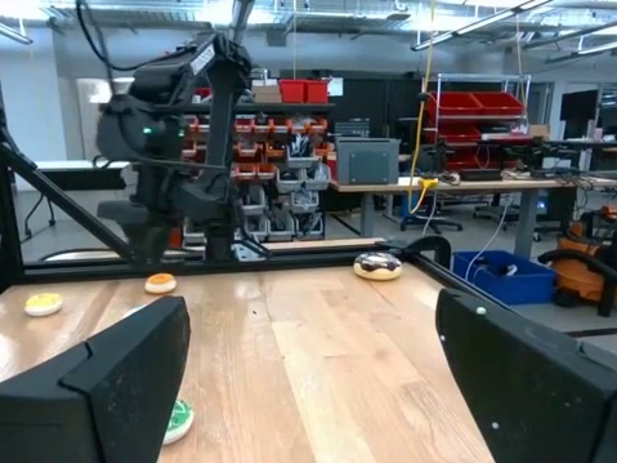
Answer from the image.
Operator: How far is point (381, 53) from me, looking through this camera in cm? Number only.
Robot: 477.4
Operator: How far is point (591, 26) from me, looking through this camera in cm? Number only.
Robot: 482.7
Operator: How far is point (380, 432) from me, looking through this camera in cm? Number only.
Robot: 35.3
